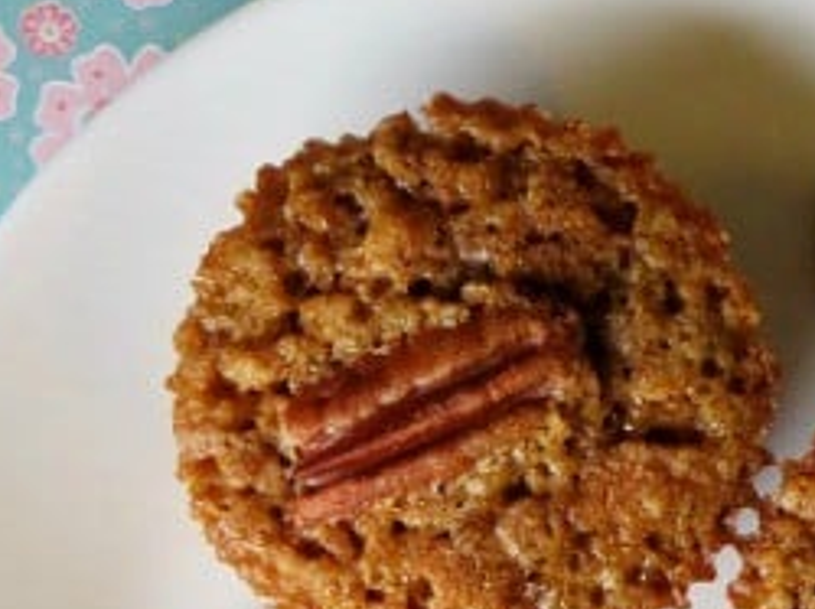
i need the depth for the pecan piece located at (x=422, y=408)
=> 35.5 cm
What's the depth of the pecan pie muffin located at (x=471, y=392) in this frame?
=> 35.4 cm
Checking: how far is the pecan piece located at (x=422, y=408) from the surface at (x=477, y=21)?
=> 5.0 cm
